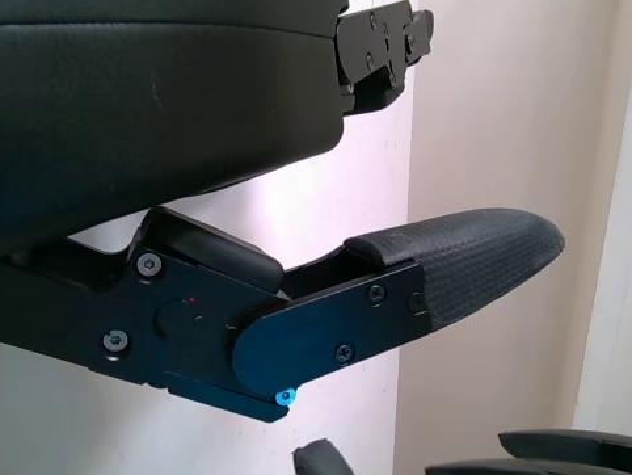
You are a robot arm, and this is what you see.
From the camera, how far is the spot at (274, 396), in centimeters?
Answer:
11.1
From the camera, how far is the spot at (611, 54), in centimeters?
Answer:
52.9
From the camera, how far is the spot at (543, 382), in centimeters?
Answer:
64.1
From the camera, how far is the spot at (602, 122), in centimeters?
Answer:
54.5
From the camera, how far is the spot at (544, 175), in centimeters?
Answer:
58.8
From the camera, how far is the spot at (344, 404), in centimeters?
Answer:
44.3
